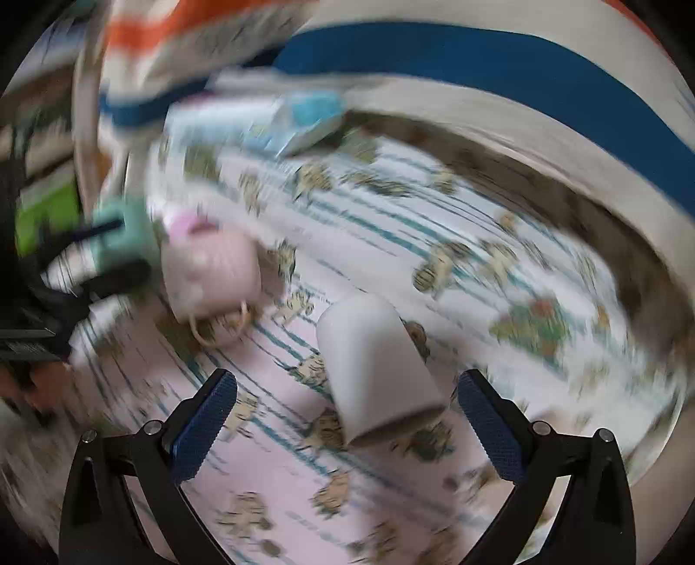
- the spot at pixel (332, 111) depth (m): 0.238
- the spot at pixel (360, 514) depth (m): 0.154
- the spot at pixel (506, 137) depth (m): 0.152
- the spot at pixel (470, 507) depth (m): 0.162
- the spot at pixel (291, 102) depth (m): 0.192
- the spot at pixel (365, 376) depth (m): 0.177
